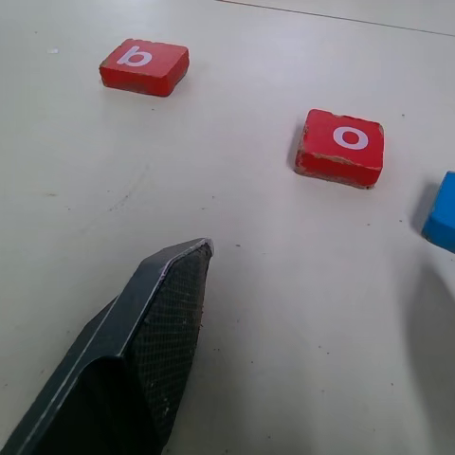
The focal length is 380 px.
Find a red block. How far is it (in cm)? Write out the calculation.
Location: (142, 66)
Opposite edges: (103, 60), (185, 73)
Apparent span = √((185 − 103)² + (73 − 60)²) = 83 px
Real span ≈ 3.5 cm
Distance = focal length × real span ÷ apparent span = 380 × 3.5 ÷ 83 = 16.0 cm
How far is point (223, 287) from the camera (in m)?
0.106
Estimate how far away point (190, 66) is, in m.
0.181
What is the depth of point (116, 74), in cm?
15.9
